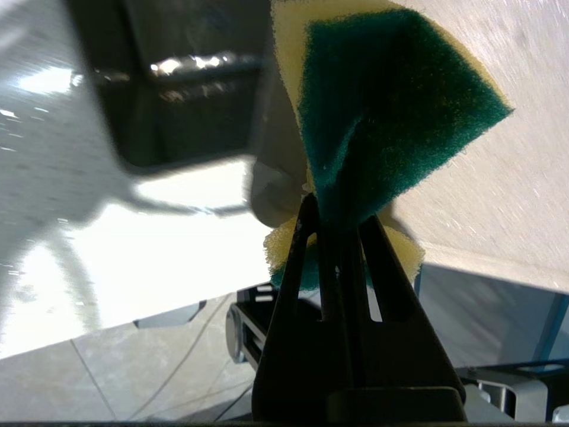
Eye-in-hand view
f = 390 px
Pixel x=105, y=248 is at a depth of 23 cm.
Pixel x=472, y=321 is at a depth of 72 cm.
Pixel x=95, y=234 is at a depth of 22 cm.
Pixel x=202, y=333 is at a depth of 125 cm.
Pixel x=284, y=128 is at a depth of 23 cm.
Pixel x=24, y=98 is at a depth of 19 cm.
